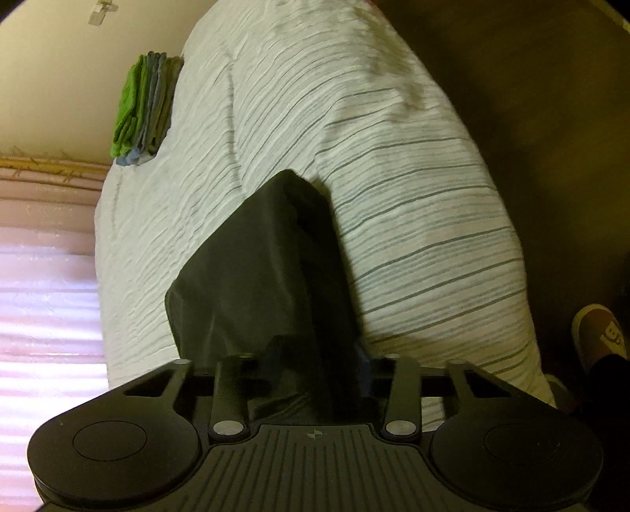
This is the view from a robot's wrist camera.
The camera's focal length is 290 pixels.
Input: what is distance of the bed @ (393, 158) to the camera
Measure in m. Roughly is fine. Just the number.
Output: 0.19
Input: What's the distance from my viewpoint to the point at (128, 58) (m)? Roughly is fine. Just the number.
Output: 1.14
Input: dist the point at (119, 295) to the point at (491, 222) (m)? Roughly is fine. Just the number.
Output: 1.05
